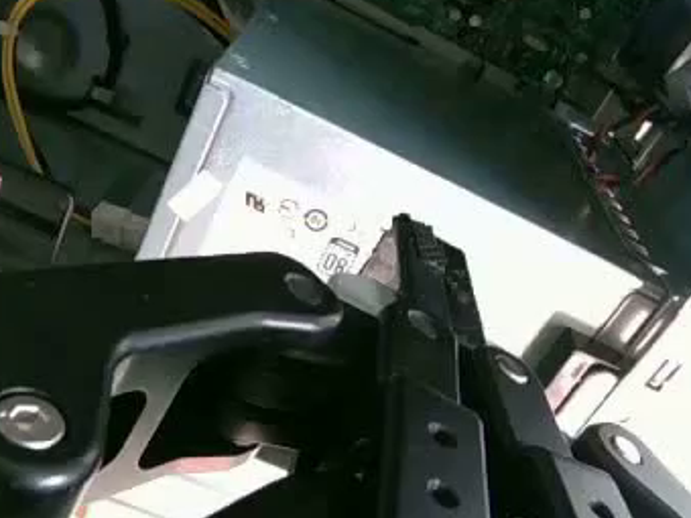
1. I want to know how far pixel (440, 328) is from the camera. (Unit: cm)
13 centimeters.
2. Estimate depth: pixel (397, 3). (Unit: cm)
33 centimeters.
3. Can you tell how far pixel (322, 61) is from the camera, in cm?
26 centimeters.
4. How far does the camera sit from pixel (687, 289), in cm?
22 centimeters.
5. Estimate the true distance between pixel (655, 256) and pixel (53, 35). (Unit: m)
0.26 meters.
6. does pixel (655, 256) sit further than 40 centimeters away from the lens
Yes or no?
No.
